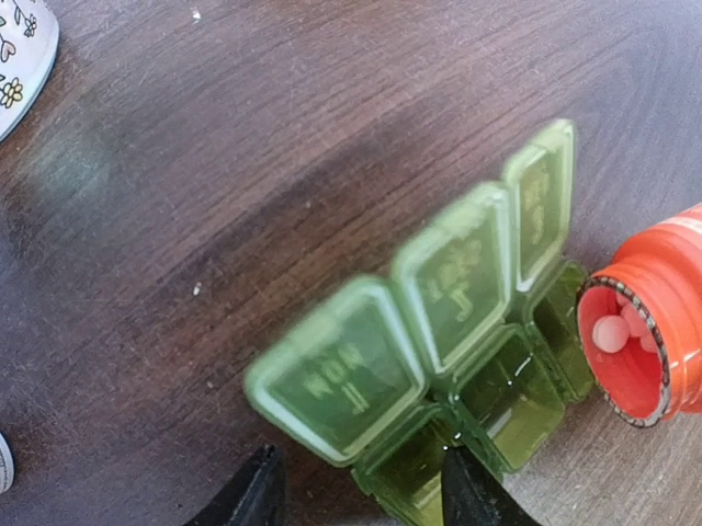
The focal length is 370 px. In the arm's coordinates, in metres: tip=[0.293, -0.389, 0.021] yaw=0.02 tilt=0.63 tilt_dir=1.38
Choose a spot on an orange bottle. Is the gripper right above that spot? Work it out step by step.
Orange bottle: at (654, 271)
Spot straight below the gripper: (358, 454)
Gap right in the picture ≈ 0.061 m
Gap up in the picture ≈ 0.048 m
Picture right, in the arm's axes = (cos(yaw), sin(yaw)) = (cos(0.02), sin(0.02)) = (1.000, 0.020)
Picture up, in the arm's axes = (-sin(yaw), cos(yaw)) = (-0.020, 1.000)
Move = gap right · picture right + gap up · picture up = 0.061 · (1.000, 0.020) + 0.048 · (-0.020, 1.000) = (0.060, 0.049) m
Target = tip + move = (0.293, -0.389) + (0.060, 0.049) = (0.353, -0.340) m
Distance to move = √(0.060² + 0.049²) = 0.077 m
Lined up (within 0.02 m)? 0.077 ≥ 0.02, so no
